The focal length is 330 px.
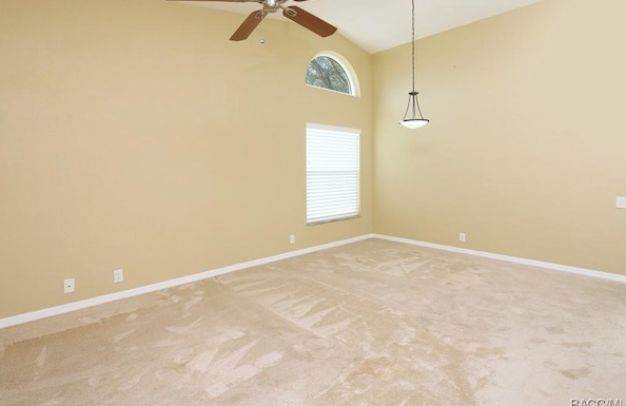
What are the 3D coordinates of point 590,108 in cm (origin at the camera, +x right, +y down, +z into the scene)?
(317, -108, 377)

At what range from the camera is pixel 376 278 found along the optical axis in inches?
153

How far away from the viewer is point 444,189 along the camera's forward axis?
5.15 metres

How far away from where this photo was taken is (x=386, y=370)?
2108mm

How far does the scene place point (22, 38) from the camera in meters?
2.72

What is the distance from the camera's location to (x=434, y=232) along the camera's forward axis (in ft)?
17.4

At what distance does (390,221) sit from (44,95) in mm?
5020

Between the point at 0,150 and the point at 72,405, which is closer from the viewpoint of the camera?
the point at 72,405

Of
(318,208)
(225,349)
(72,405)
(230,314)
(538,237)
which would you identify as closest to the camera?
(72,405)

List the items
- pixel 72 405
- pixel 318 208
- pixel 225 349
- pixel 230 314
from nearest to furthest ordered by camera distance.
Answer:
1. pixel 72 405
2. pixel 225 349
3. pixel 230 314
4. pixel 318 208

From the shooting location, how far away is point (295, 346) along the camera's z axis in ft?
7.94

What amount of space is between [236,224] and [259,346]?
2030 mm

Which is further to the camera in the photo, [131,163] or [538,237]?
[538,237]

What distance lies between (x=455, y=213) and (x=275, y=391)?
13.3 ft

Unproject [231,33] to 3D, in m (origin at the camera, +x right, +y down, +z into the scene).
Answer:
(-1.00, -2.08, 3.97)

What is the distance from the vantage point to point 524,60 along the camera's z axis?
166 inches

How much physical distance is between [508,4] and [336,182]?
130 inches

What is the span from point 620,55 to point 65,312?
6.20m

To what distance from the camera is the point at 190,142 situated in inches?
146

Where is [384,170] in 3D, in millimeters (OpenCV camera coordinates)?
(1283, -594, 5950)

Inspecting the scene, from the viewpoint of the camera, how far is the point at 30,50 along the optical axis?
2759mm

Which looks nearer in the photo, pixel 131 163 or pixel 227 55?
pixel 131 163

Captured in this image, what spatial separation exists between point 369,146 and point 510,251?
9.24 ft
